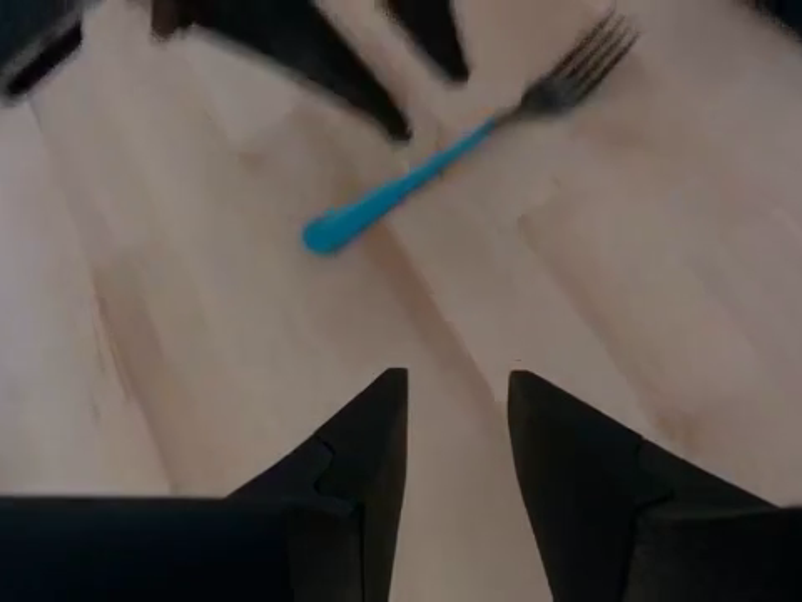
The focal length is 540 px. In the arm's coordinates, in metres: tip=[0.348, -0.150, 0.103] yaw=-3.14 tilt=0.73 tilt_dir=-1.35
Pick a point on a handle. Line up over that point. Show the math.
Handle: pixel (338, 226)
Spot straight below the gripper: (500, 454)
Offset right in the image ≈ -0.068 m
Offset up in the image ≈ 0.101 m
Image right, in the arm's axes = (cos(yaw), sin(yaw)) = (cos(-3.14), sin(-3.14)) = (-1.000, -0.002)
Image up, in the arm's axes = (-sin(yaw), cos(yaw)) = (0.002, -1.000)
Move = offset right × image right + offset up × image up = -0.068 × (-1.000, -0.002) + 0.101 × (0.002, -1.000) = (0.068, -0.101) m
New position = tip + move = (0.348, -0.150) + (0.068, -0.101) = (0.416, -0.251) m
Length of the move = √(0.068² + (-0.101)²) = 0.122 m
Lined up before the move (within 0.02 m)? 0.122 ≥ 0.02, so no
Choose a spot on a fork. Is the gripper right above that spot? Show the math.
Fork: pixel (557, 92)
Spot straight below the gripper: (500, 454)
Offset right in the image ≈ 0.035 m
Offset up in the image ≈ 0.158 m
Image right, in the arm's axes = (cos(yaw), sin(yaw)) = (cos(-3.14), sin(-3.14)) = (-1.000, -0.002)
Image up, in the arm's axes = (-sin(yaw), cos(yaw)) = (0.002, -1.000)
Move = offset right × image right + offset up × image up = 0.035 × (-1.000, -0.002) + 0.158 × (0.002, -1.000) = (-0.035, -0.158) m
New position = tip + move = (0.348, -0.150) + (-0.035, -0.158) = (0.313, -0.308) m
Length of the move = √((-0.035)² + (-0.158)²) = 0.162 m
Lined up (within 0.02 m)? 0.162 ≥ 0.02, so no
